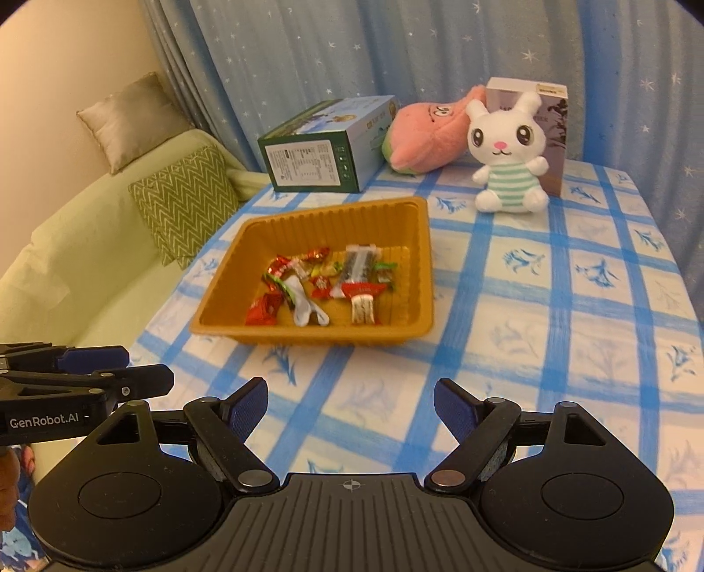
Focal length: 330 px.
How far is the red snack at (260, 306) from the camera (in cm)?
42.8
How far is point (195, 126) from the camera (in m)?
1.261
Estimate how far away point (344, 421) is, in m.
0.310
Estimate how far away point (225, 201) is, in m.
1.230
